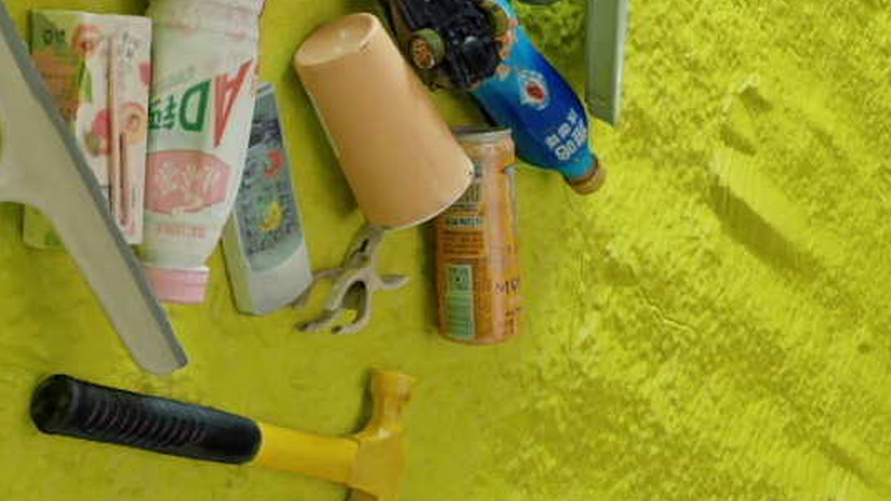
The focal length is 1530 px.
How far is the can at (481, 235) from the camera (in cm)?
105.2
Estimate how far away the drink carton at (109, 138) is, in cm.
79.2
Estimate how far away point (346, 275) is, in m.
0.958
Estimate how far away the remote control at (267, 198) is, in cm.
90.8
